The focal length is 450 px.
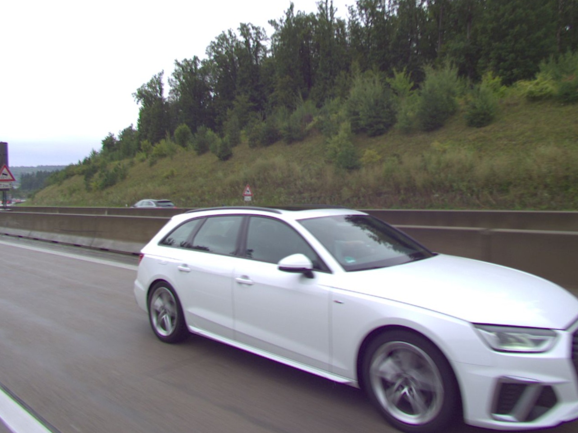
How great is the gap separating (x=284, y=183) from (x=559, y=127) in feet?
77.0

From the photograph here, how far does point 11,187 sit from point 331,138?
93.5 ft

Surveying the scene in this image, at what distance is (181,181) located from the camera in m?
61.8

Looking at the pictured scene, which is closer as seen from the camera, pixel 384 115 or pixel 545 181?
pixel 545 181

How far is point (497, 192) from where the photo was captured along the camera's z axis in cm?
2826

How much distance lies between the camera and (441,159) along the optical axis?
32691 mm

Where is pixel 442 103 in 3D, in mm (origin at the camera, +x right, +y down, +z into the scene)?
(14201, -10095, 40711)

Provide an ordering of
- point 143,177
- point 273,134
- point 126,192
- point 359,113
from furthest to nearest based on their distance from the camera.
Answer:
point 143,177
point 126,192
point 273,134
point 359,113

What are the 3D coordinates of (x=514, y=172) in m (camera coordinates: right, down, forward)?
(13.97, -2.67, 27.48)

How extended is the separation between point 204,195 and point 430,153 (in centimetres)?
2690

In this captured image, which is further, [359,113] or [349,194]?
[359,113]

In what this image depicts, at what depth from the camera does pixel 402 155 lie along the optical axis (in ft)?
126

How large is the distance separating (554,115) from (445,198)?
11389mm

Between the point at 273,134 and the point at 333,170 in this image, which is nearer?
the point at 333,170

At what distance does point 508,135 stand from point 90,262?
1231 inches

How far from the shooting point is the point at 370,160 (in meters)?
38.2

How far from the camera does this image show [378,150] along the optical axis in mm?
41124

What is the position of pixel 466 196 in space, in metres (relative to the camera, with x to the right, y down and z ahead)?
(11.67, -1.25, 29.29)

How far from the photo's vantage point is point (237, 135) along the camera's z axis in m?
64.1

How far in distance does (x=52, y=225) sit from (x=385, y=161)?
92.2ft

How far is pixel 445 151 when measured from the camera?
35.2m

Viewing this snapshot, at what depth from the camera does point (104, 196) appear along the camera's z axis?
76193mm

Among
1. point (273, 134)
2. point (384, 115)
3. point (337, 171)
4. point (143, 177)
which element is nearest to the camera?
point (337, 171)
